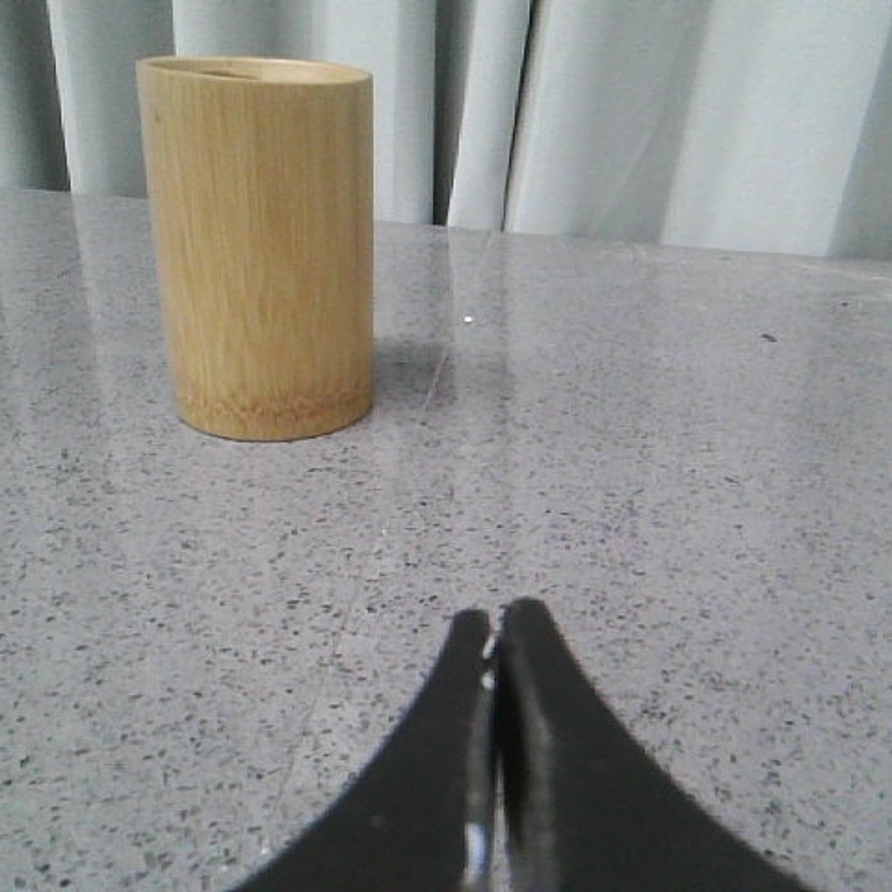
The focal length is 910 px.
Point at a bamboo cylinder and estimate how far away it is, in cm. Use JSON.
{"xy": [259, 244], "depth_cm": 30.9}
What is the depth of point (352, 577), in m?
0.271
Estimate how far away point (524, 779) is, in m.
0.080
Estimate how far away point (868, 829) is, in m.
0.200
